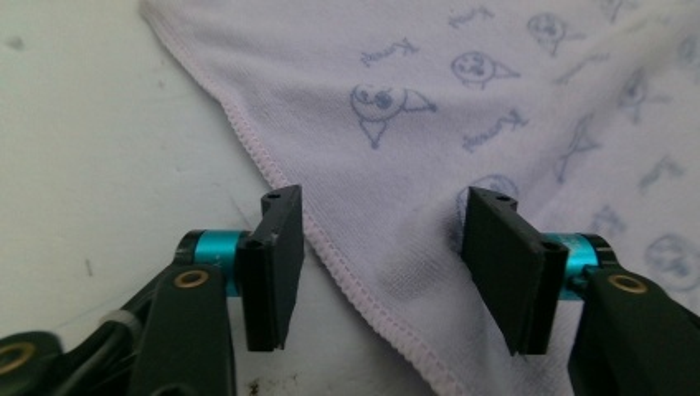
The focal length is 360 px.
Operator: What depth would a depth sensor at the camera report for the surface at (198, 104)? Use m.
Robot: Approx. 0.132 m
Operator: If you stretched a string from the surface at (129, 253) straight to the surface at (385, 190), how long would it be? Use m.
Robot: Approx. 0.076 m
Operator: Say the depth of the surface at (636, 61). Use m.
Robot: Approx. 0.169 m
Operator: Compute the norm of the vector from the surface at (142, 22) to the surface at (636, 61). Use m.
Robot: Approx. 0.224 m
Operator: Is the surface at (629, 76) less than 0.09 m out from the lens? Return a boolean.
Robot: False
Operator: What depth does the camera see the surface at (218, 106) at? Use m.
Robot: Approx. 0.132 m
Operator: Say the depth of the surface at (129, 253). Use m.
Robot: Approx. 0.103 m
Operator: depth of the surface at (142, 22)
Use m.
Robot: Approx. 0.150 m
